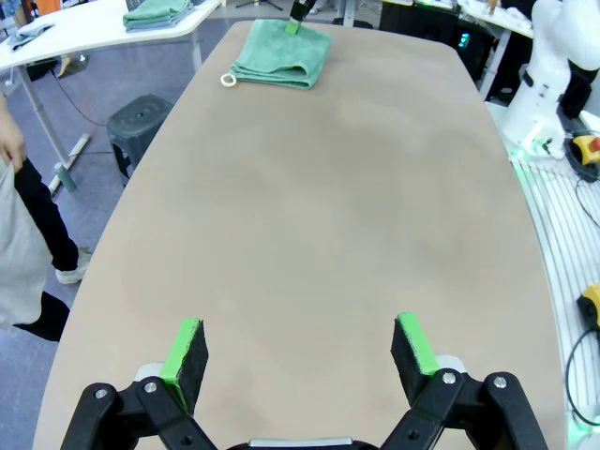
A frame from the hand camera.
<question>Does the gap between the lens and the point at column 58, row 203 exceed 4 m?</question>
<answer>No.</answer>
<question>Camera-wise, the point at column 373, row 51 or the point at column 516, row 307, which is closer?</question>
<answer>The point at column 516, row 307.</answer>
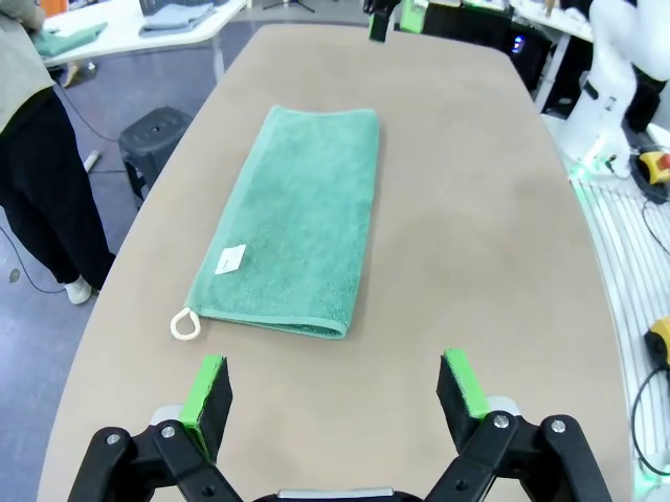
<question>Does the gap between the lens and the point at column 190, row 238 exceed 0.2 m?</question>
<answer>Yes.</answer>
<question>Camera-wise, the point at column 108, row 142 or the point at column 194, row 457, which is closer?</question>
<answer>The point at column 194, row 457.</answer>
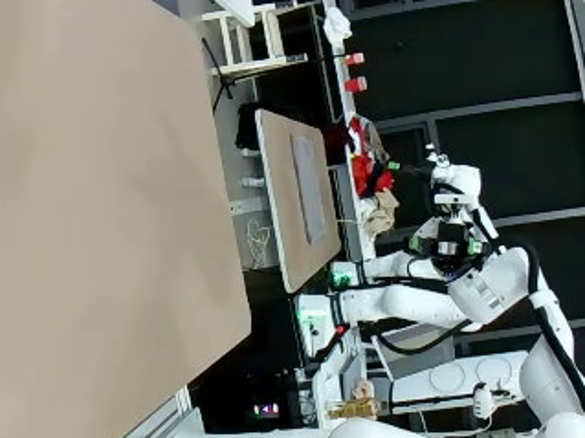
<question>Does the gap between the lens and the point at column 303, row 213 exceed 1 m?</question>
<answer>Yes.</answer>
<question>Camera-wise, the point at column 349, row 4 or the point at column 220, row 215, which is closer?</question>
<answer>The point at column 220, row 215.</answer>
